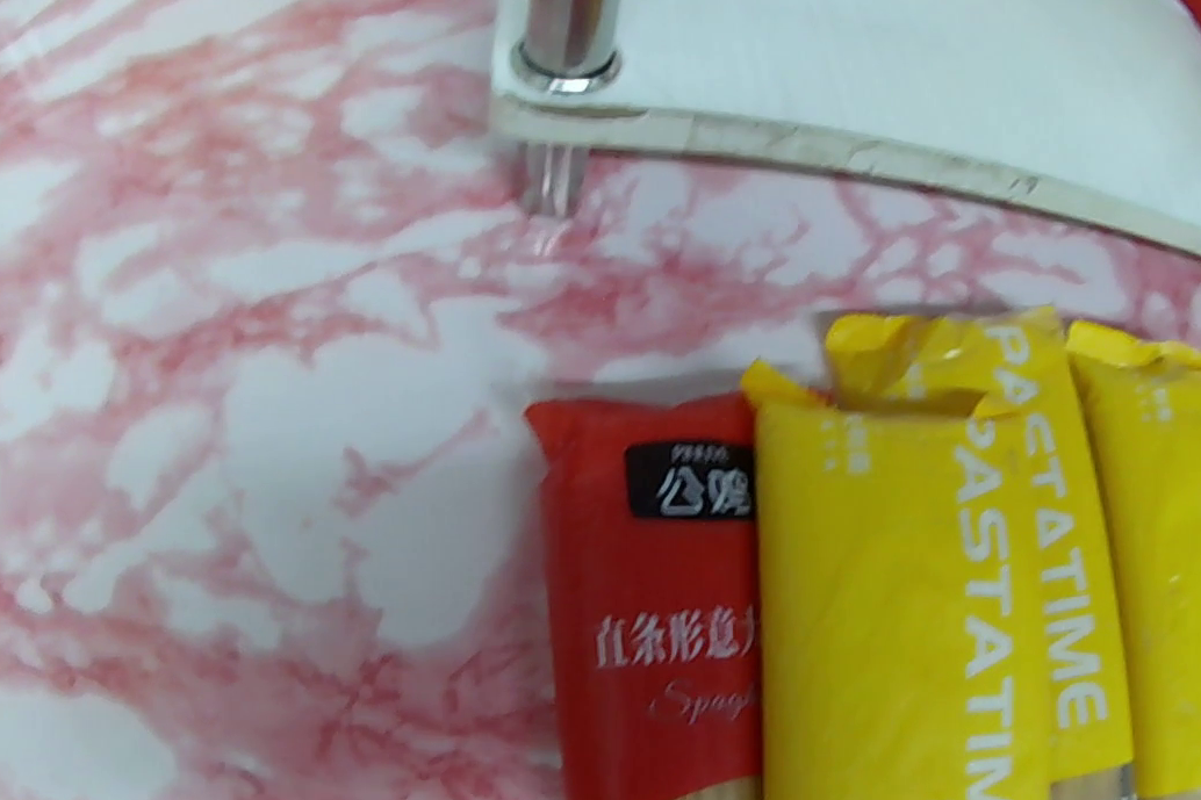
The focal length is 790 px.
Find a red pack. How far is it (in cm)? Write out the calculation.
Location: (647, 490)
Endpoints: (638, 405), (678, 796)
Size in the image = sqrt((678 - 638)^2 + (796 - 405)^2) = 393 px
Physical size: about 9.8 cm
Distance from the camera = focal length * physical size / size in the image = 790 * 9.8 / 393 = 19.7 cm
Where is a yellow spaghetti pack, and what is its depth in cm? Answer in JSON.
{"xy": [1174, 416], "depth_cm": 22.0}
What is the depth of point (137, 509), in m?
0.193
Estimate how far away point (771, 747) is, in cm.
17.7
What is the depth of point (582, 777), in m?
0.182
